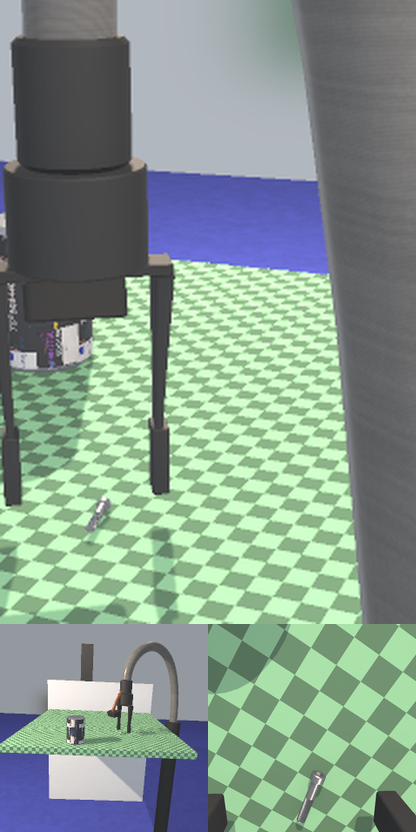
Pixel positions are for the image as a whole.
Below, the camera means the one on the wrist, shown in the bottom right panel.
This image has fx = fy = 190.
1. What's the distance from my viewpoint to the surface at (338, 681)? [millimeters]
92
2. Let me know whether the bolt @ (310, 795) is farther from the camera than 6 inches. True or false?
false
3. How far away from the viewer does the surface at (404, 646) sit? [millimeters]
90
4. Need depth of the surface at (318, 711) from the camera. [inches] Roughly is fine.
4
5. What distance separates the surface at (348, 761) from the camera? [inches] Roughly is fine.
4
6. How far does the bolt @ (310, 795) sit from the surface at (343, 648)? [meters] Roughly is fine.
0.07
